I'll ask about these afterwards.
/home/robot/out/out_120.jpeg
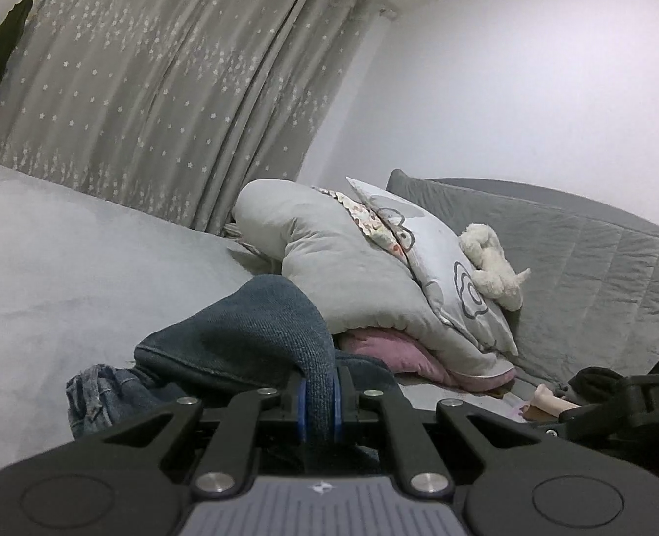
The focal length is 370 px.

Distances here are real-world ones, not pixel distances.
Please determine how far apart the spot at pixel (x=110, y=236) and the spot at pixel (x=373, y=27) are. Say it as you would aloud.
two hundred seventy-eight centimetres
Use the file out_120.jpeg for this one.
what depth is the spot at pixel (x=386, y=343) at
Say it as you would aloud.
seventy centimetres
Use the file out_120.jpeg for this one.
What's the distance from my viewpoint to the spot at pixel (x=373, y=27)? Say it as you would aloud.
two hundred fifty-eight centimetres
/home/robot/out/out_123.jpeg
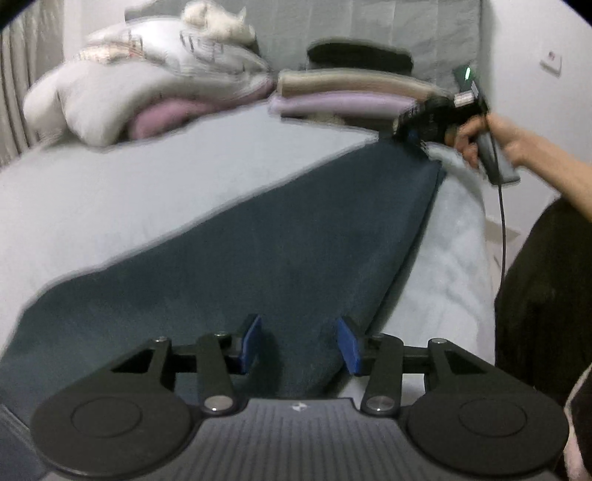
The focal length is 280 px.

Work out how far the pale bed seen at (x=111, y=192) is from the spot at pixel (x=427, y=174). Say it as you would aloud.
forty-seven centimetres
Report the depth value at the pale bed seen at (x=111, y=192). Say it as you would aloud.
thirty-five centimetres
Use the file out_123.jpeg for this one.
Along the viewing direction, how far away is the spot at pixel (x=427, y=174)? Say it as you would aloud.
thirty-four centimetres
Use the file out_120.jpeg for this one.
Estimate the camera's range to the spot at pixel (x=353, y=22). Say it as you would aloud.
two hundred forty-seven centimetres
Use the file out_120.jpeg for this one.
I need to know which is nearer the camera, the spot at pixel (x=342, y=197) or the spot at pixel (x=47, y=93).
the spot at pixel (x=342, y=197)
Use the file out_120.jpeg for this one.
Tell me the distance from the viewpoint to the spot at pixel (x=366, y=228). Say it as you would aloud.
eighty-eight centimetres
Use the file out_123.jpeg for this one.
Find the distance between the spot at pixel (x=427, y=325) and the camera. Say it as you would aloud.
twenty centimetres
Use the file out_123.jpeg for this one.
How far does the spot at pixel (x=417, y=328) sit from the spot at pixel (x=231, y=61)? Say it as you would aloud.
eighty-four centimetres
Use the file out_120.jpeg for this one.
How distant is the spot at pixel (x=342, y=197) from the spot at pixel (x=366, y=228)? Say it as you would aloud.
twenty-four centimetres
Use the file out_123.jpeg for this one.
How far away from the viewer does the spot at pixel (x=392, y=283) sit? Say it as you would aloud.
twenty-three centimetres
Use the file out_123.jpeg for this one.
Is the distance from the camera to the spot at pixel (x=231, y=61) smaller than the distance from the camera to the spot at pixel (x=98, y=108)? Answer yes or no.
no
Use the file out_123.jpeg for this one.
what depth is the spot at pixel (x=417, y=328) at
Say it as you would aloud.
nineteen centimetres
